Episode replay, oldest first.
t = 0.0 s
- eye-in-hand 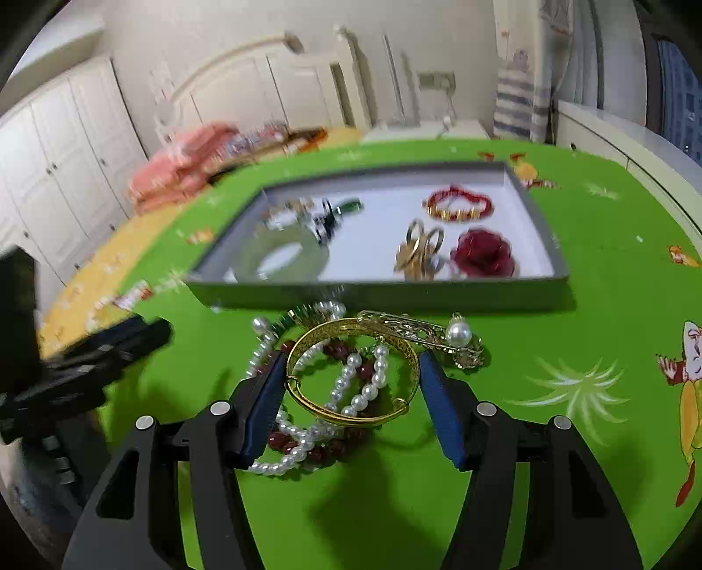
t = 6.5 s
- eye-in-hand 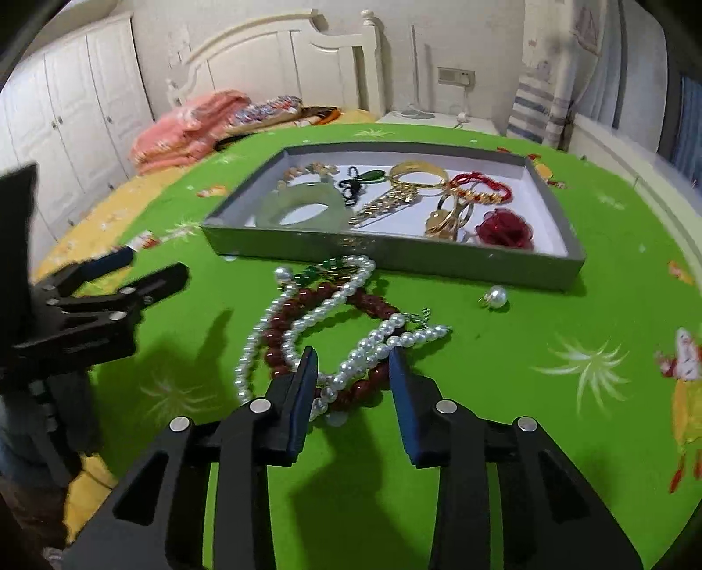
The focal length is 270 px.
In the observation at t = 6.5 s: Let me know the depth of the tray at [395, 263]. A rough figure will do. 174 millimeters
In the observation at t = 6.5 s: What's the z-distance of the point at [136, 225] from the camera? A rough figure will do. 312 millimeters
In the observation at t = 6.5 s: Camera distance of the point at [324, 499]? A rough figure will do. 95 millimeters
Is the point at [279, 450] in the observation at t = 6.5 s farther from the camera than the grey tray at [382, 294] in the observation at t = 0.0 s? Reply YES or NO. NO
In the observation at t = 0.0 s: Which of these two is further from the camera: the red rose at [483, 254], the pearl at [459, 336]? The red rose
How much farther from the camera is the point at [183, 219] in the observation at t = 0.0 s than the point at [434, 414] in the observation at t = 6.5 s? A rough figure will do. 343 millimeters
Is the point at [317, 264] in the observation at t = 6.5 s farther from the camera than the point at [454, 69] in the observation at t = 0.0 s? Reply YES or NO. NO
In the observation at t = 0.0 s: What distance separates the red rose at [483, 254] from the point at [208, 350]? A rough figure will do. 214 millimeters
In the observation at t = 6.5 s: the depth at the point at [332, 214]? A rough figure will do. 207 millimeters
